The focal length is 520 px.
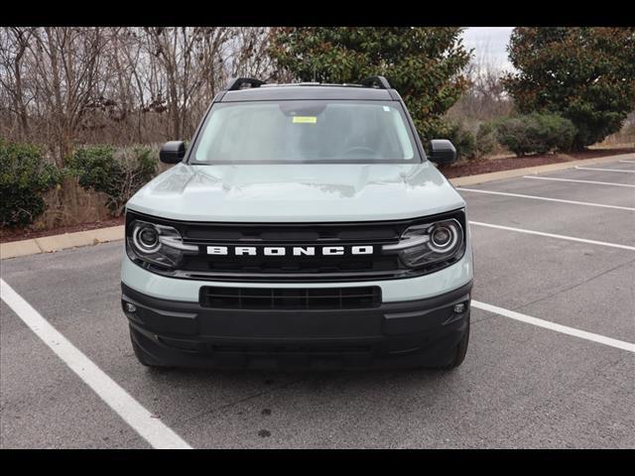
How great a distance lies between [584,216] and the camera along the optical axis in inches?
336

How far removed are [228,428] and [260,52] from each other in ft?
43.3

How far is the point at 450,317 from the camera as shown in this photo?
2.64 m

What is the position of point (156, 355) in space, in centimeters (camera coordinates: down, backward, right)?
(63, -281, -87)

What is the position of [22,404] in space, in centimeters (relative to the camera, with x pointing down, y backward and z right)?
(96, -302, -171)

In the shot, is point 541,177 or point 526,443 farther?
point 541,177

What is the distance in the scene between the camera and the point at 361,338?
2.50 m

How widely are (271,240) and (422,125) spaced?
10.7 metres

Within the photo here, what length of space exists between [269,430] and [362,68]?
1042cm

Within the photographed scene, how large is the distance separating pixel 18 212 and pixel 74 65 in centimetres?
531

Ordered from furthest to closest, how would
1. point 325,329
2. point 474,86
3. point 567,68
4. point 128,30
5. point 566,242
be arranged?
point 474,86 → point 567,68 → point 128,30 → point 566,242 → point 325,329

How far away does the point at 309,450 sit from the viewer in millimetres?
2586

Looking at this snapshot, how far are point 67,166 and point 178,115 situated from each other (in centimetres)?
592

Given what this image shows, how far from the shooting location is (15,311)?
4.52m

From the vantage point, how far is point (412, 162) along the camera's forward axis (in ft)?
12.1

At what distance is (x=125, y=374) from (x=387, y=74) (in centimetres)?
1023

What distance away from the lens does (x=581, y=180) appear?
13.2m

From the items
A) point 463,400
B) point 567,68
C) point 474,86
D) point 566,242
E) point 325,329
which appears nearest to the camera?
point 325,329

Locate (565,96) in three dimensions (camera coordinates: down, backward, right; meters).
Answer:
(-5.26, -19.41, 9.21)

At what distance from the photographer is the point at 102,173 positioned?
8117 millimetres

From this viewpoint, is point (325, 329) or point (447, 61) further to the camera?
point (447, 61)

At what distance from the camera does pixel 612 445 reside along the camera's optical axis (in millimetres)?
2574

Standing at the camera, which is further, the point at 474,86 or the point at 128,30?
the point at 474,86
